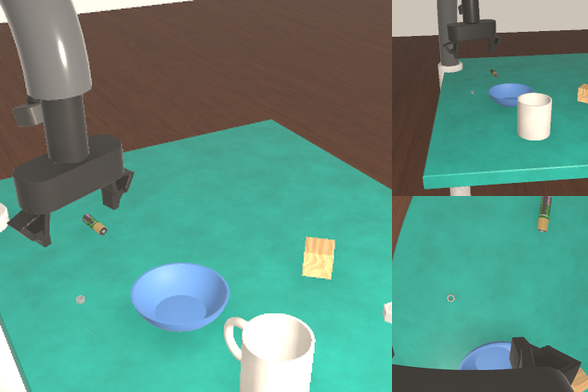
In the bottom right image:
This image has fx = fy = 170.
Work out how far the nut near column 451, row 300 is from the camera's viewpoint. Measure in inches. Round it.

9 in.

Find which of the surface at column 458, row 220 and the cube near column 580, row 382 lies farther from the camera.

The cube near column 580, row 382.

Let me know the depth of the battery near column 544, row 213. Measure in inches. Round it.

8 in.

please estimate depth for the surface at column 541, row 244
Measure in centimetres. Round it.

22 cm.

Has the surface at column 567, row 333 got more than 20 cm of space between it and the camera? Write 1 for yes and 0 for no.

1

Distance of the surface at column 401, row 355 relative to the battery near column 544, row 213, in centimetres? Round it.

31 cm.

